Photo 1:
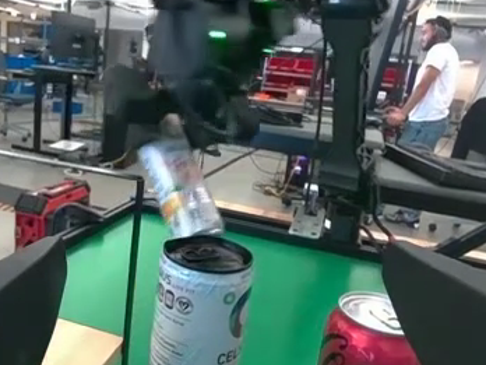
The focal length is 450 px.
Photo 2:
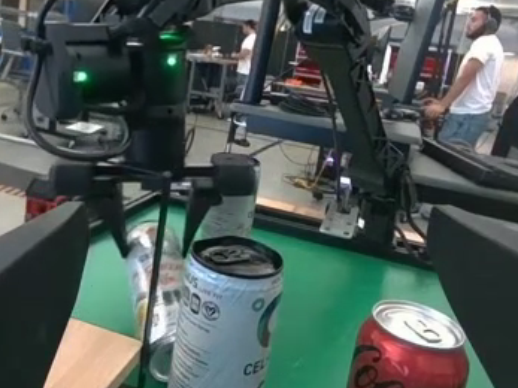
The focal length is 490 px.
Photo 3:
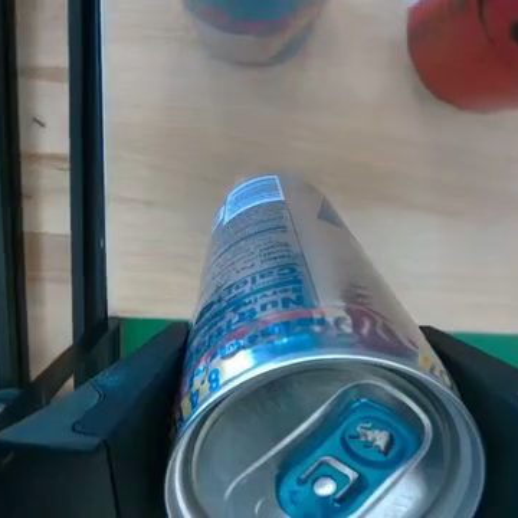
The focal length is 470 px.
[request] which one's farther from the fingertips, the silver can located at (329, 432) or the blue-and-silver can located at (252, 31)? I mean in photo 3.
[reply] blue-and-silver can
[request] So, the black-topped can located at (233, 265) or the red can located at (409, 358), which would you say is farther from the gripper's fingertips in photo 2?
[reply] red can
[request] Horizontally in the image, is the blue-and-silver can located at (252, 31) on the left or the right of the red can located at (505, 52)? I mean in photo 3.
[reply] left
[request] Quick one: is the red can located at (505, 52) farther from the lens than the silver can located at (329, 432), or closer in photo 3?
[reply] farther
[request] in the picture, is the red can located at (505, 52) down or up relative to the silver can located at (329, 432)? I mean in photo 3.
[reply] up
